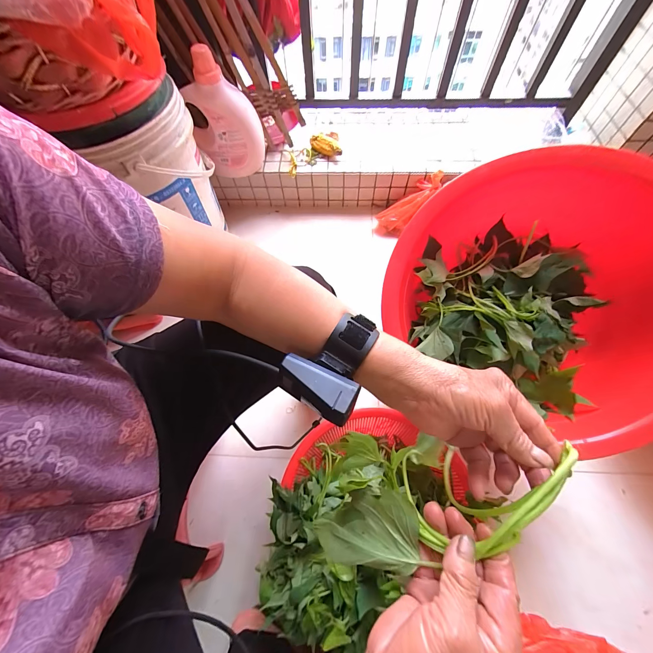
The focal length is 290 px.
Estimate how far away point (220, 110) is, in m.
0.714
